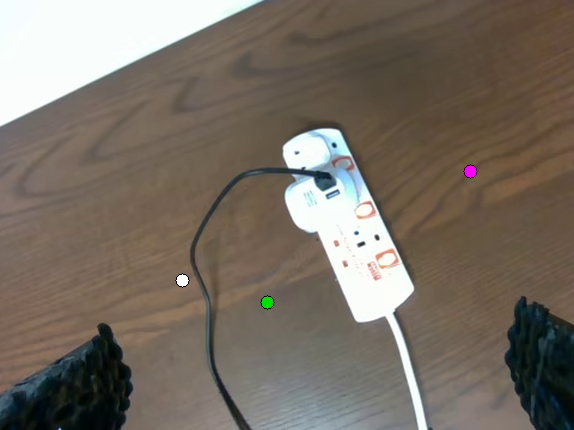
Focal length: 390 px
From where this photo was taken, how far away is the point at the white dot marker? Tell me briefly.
About 45.0 cm.
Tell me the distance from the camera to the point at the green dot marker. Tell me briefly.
Close to 42.3 cm.
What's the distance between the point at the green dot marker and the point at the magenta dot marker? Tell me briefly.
approx 26.0 cm
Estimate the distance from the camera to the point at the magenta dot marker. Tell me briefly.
Its depth is about 40.5 cm.
